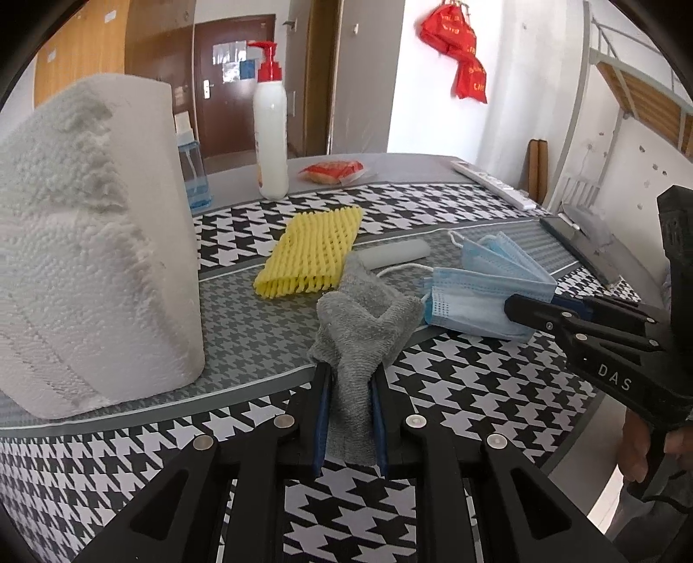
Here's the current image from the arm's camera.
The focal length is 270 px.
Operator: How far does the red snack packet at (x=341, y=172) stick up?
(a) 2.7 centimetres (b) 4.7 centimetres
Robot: (a) 2.7 centimetres
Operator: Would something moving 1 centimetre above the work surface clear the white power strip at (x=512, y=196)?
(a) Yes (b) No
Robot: (b) No
